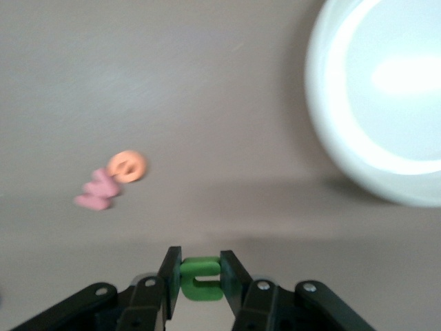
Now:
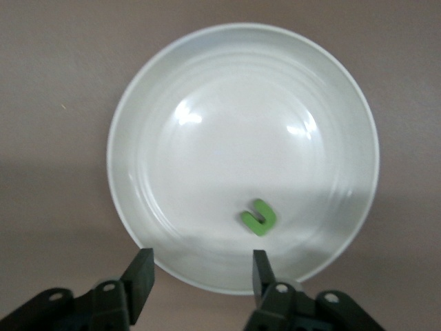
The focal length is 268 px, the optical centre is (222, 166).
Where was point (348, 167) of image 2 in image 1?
out of view
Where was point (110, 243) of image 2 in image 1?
[299, 179]
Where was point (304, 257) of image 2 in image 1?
out of view
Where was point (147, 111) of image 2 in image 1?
[337, 30]
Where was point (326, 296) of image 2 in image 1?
on the gripper
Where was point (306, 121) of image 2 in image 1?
out of view
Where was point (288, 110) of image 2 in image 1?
out of view
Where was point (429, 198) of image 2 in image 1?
out of view
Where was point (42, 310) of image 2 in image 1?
on the gripper
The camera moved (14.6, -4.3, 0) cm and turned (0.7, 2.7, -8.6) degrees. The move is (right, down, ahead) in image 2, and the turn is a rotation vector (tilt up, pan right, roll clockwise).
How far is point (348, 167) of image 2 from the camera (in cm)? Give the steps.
In image 1: out of view, so can't triangulate
Depth ≈ 20.6 cm
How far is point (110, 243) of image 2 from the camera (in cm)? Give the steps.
In image 1: (299, 179)
Lens distortion: small
With the camera's turn undone = (299, 179) rotated by (-0.7, -2.7, 8.6) degrees = (283, 192)
Parallax in x = 283 - 110 = 173 px
Pixels from centre = 283 - 222 = 61 px
Depth = (focal length * move right - pixels from centre * move ahead) / parallax = (268 * 14.6 - 61 * 0) / 173 = (3912.8 - 0) / 173 = 3912.8 / 173 = 22.6 cm
